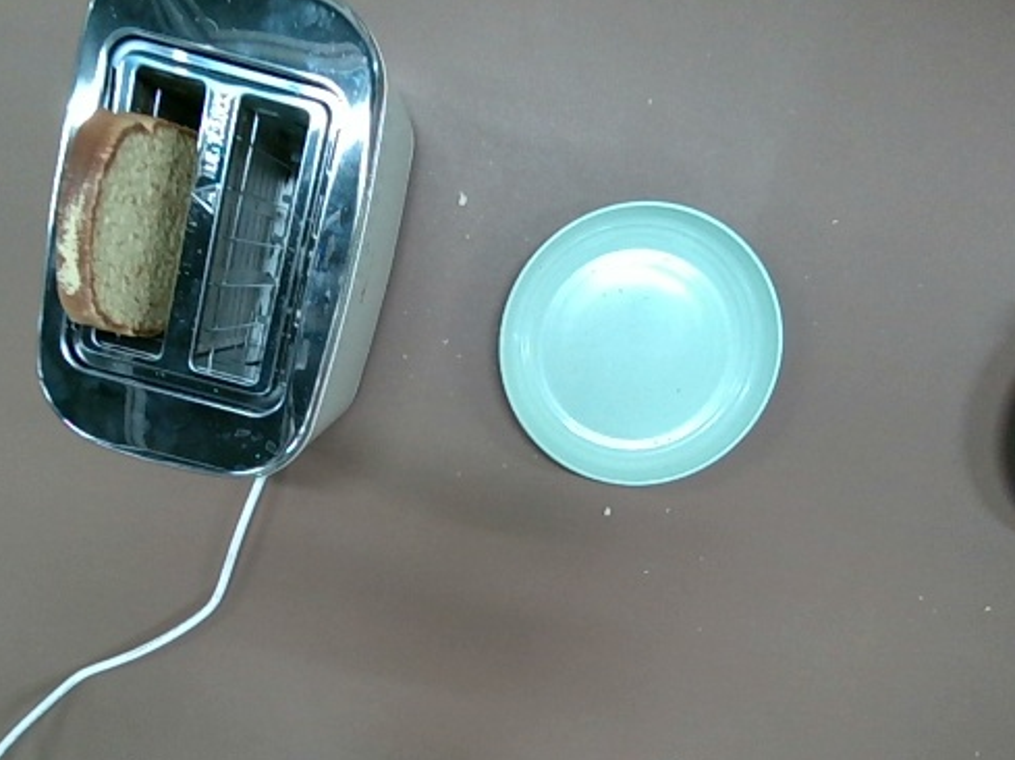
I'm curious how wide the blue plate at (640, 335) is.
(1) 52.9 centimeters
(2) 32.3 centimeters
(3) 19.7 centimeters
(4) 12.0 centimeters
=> (3)
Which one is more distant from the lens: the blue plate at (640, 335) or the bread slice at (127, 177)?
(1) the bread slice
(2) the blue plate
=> (2)
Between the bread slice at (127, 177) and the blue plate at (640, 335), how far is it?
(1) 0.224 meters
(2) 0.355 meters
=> (2)
